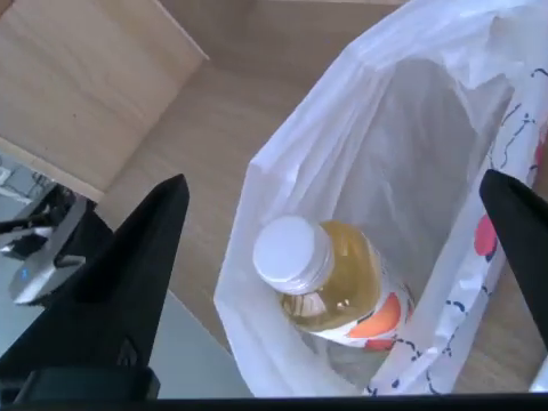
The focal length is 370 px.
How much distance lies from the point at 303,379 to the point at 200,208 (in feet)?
0.919

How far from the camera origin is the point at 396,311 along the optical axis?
23.7cm

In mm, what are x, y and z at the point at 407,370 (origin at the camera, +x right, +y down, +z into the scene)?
(78, 96, 212)

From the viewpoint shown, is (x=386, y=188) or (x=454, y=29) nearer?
(x=454, y=29)

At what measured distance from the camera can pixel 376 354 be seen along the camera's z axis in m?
0.283

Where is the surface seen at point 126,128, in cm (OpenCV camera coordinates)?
(-24.2, -12.7, 63.1)

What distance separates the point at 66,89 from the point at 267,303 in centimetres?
45.0

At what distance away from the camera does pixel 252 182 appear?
13.32 inches

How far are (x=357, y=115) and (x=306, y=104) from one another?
2.17 inches

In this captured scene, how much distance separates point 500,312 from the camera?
10.42 inches

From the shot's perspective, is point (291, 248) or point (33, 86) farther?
point (33, 86)

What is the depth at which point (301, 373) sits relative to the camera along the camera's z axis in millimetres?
278

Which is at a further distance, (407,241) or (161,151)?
(161,151)

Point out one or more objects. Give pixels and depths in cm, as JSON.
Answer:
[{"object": "bottle", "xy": [322, 280], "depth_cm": 19.1}, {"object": "bag", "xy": [419, 137], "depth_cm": 34.6}]

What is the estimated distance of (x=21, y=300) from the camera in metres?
1.542

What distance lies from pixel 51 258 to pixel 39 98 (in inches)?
48.24

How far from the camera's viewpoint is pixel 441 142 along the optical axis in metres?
0.339

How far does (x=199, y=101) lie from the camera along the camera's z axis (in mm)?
624
